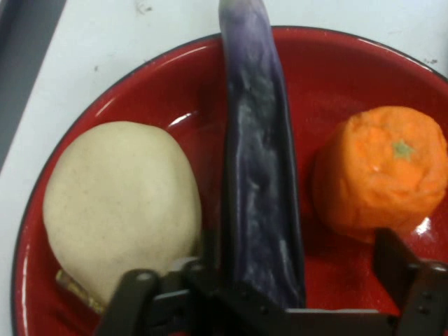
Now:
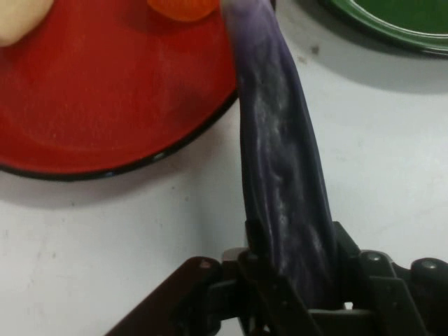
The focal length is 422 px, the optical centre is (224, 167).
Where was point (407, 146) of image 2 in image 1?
out of view
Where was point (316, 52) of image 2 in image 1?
out of view
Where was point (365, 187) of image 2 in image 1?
out of view
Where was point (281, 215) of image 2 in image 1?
moved
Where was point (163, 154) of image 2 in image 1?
out of view
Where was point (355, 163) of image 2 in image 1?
out of view
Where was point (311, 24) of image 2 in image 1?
out of view
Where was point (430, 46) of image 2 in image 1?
out of view
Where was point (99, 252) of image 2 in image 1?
out of view
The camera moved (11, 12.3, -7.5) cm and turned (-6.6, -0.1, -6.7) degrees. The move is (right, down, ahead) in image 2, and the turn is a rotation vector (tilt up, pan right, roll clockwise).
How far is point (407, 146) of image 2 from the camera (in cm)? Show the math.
Same point in image 1: out of view, so can't triangulate
Depth: about 26.7 cm
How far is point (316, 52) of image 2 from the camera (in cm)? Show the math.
Same point in image 1: out of view, so can't triangulate
Depth: about 28.9 cm
